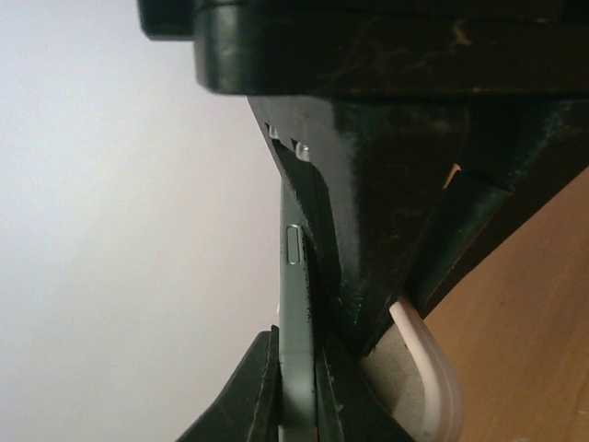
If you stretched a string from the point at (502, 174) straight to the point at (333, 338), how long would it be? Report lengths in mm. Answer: 50 millimeters
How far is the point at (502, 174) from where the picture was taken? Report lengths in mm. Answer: 63 millimeters
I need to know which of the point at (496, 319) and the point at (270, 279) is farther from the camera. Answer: the point at (270, 279)
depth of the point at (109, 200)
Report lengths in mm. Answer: 513 millimeters
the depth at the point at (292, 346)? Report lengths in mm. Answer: 78 millimeters
